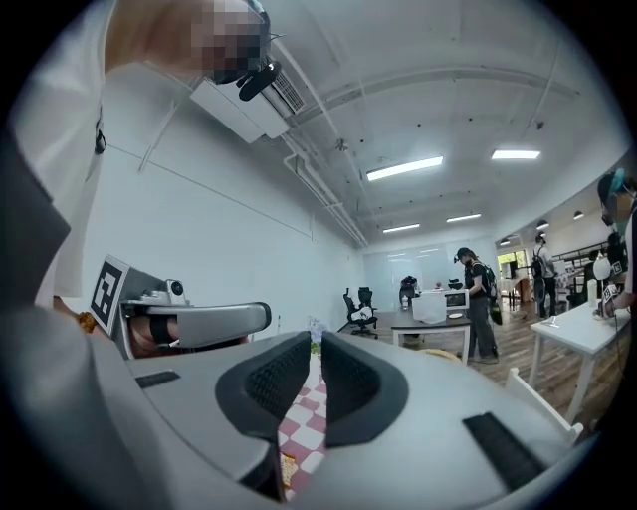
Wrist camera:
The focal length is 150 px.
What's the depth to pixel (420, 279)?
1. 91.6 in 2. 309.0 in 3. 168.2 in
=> 3
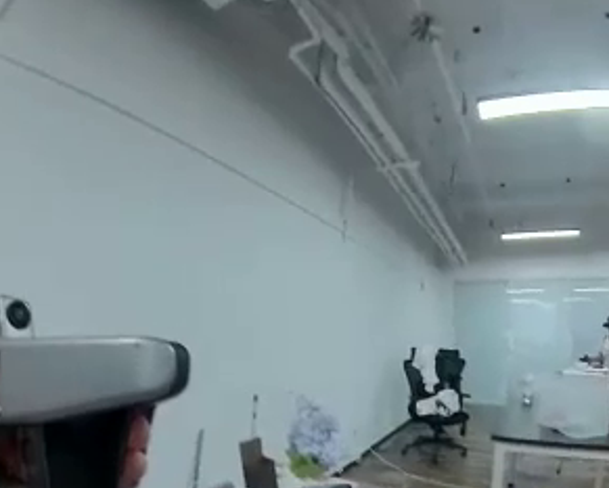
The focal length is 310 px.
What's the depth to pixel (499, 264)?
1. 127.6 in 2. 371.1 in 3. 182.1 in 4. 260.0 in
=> 3
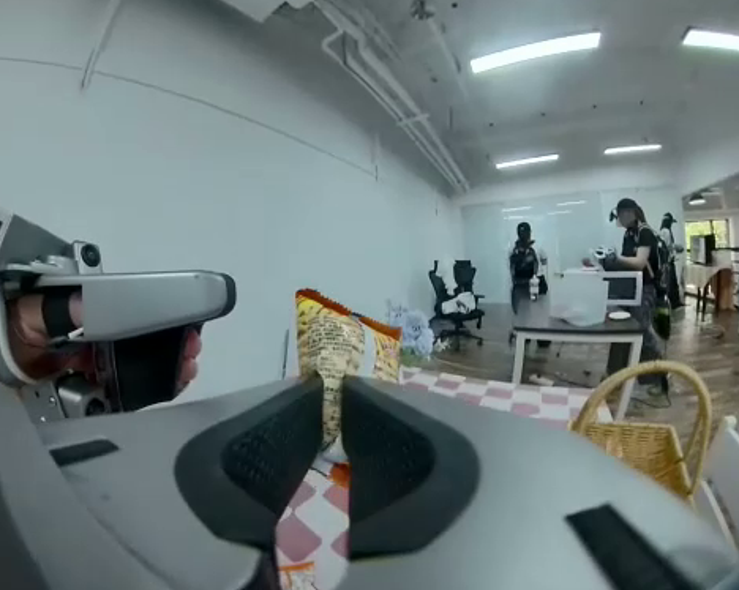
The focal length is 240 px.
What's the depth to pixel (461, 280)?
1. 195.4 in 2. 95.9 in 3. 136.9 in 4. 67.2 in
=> 3
